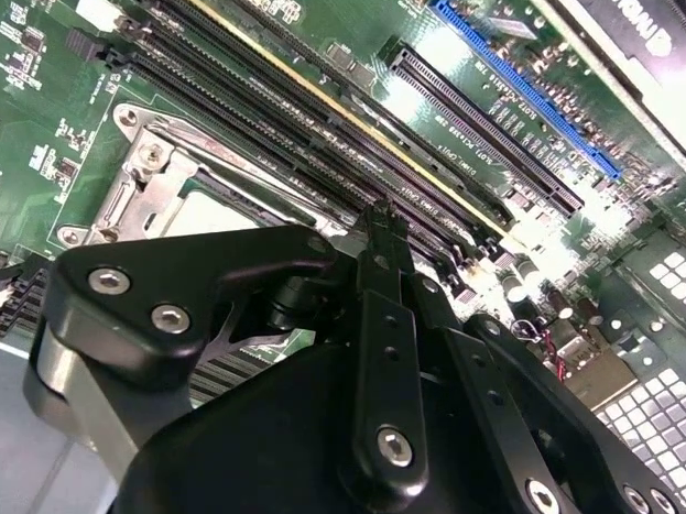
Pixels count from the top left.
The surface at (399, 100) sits 0.145 m from the camera.
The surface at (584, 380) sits 0.192 m from the camera.
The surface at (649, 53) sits 0.075 m from the camera.
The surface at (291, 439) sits 0.065 m from the camera.
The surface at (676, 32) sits 0.074 m from the camera.
